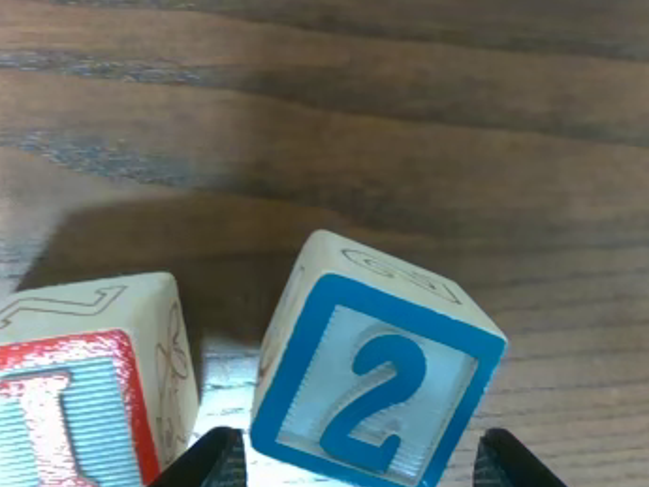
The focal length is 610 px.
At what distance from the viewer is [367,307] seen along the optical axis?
0.273ft

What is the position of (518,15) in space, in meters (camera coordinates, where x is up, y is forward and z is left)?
(0.040, 0.106, -0.034)

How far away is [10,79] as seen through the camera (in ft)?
0.34

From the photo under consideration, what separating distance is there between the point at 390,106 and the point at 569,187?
0.04 metres

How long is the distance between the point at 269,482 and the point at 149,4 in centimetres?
9.2

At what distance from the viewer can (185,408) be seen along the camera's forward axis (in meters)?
0.11

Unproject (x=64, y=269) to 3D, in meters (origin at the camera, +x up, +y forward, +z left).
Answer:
(-0.005, 0.112, 0.046)

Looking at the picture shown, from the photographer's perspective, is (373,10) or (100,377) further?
(373,10)

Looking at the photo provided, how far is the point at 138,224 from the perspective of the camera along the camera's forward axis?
111mm

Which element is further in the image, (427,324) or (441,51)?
(441,51)

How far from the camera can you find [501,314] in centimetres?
11.7

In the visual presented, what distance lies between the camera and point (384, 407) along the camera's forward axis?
0.284ft

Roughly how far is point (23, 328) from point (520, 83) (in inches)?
3.55

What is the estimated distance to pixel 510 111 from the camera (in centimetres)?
10.9

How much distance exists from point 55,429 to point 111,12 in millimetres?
67

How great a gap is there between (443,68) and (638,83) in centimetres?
3.7

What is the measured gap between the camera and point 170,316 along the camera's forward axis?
0.345 ft

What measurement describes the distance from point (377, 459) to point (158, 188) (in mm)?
59

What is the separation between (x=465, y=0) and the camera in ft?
0.34

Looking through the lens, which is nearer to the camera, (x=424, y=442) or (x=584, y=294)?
(x=424, y=442)

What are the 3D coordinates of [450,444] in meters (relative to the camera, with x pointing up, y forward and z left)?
(-0.029, 0.088, -0.019)
